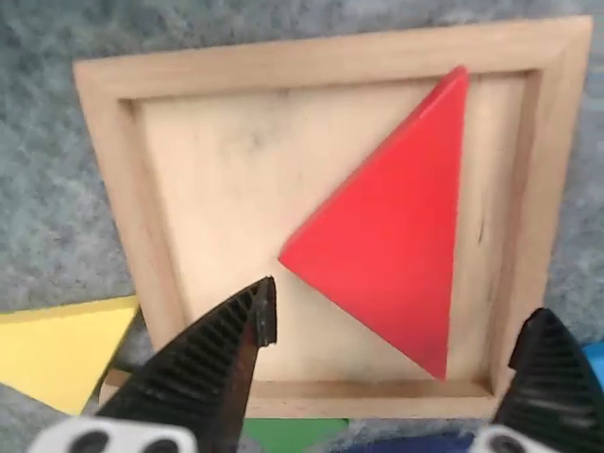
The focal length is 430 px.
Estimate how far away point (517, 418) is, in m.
0.080
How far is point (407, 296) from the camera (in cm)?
14.3
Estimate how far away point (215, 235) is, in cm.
14.4
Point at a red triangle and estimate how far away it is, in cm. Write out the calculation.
Position in the image: (395, 227)
Opposite edges: (313, 212), (457, 223)
Apparent size = √((457 − 313)² + (223 − 212)²) = 144 px
Actual size ≈ 4.4 cm
Depth = focal length × actual size / apparent size = 430 × 4.4 / 144 = 13.1 cm
